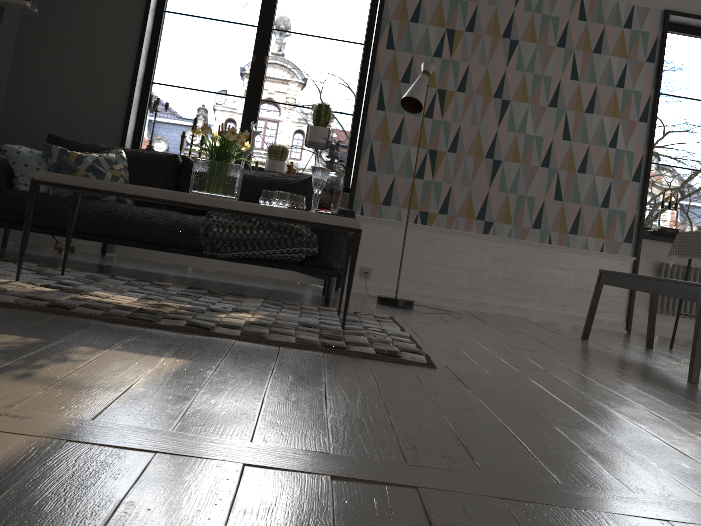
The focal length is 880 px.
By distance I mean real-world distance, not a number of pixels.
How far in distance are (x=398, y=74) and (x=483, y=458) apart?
17.2 feet

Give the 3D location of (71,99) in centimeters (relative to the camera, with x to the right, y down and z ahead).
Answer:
(-214, -125, 678)

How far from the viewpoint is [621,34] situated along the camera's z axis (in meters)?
6.93

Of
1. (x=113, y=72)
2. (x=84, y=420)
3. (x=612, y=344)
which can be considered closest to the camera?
(x=84, y=420)

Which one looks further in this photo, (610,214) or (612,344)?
(610,214)

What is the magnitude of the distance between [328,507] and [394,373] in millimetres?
1553

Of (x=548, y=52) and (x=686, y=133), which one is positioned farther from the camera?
(x=686, y=133)

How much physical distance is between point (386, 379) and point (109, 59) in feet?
15.7

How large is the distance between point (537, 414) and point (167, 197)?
2.00 metres

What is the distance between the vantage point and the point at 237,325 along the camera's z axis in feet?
11.5

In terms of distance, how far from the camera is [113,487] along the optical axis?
1.42 m

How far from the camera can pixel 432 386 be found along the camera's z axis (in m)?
2.87

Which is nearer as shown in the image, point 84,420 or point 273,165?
point 84,420

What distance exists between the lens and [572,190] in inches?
274

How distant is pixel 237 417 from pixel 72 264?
3.83 metres

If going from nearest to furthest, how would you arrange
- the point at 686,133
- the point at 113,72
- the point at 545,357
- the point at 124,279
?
the point at 545,357 < the point at 124,279 < the point at 113,72 < the point at 686,133

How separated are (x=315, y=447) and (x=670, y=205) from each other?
19.4 feet

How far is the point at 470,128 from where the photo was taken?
691 cm

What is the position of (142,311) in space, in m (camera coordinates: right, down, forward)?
(-0.81, 0.18, 3.52)

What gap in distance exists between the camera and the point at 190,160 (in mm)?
5775

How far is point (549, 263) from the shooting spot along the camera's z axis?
697 cm

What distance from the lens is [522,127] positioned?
693 centimetres

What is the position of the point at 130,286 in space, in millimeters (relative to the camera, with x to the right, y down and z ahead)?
(-1096, 111, 4508)
